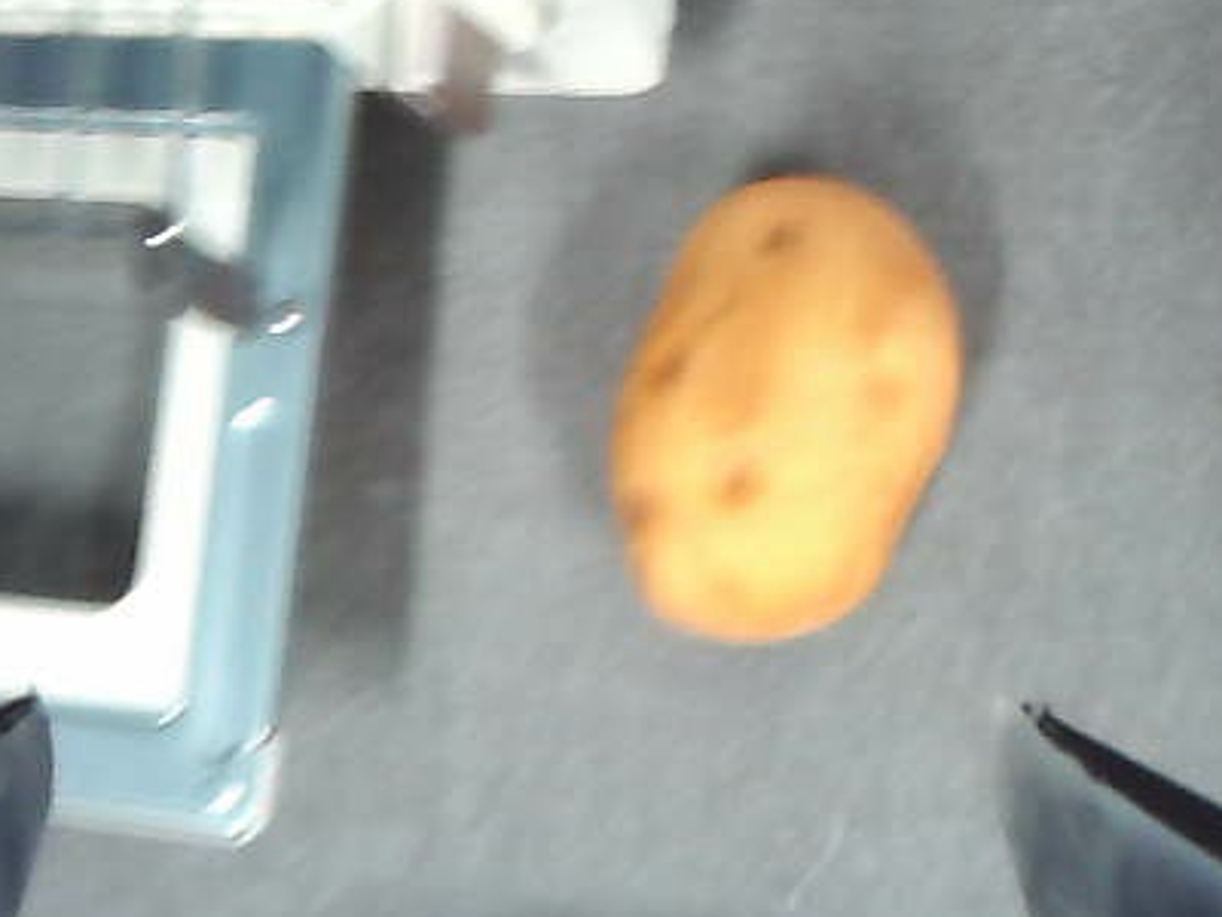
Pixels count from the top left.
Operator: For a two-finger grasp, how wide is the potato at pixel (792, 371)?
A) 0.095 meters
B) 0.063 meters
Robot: B)
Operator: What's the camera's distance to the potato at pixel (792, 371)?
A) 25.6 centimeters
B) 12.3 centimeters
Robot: A)
